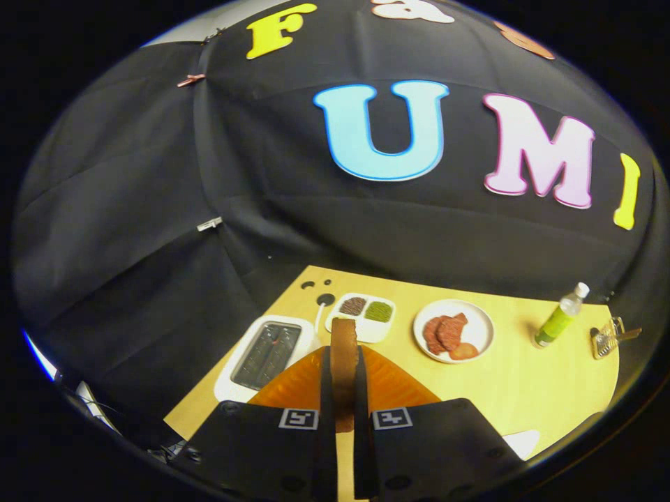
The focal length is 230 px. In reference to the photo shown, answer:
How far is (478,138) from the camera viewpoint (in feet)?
1.261

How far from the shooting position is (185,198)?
0.674 m

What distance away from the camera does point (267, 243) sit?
85.5 centimetres

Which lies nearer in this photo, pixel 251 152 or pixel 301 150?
pixel 301 150

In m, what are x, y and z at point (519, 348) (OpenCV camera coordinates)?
(0.441, 0.266, 0.363)

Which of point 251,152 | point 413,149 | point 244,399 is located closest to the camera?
point 244,399

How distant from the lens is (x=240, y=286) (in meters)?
0.914

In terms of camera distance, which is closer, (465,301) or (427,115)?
(427,115)

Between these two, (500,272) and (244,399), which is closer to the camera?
(244,399)

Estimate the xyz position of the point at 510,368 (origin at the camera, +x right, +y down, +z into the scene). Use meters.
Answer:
(0.389, 0.298, 0.327)

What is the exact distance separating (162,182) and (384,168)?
0.707 m

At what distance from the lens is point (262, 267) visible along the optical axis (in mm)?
934

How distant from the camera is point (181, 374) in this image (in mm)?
637

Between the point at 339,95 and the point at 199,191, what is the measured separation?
0.607m

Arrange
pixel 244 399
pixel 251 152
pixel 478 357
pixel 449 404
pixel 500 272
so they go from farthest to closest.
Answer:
pixel 251 152
pixel 500 272
pixel 478 357
pixel 244 399
pixel 449 404

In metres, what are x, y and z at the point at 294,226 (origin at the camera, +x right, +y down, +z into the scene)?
(-0.141, -0.095, 0.775)

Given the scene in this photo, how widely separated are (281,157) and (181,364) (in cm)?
95.6

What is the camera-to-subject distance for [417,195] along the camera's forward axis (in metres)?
0.538

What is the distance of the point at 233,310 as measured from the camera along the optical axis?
2.890 feet

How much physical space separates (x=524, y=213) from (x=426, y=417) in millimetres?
614

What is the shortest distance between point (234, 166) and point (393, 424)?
0.844 m

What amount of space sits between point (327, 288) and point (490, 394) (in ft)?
1.840

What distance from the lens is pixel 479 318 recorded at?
47.1cm
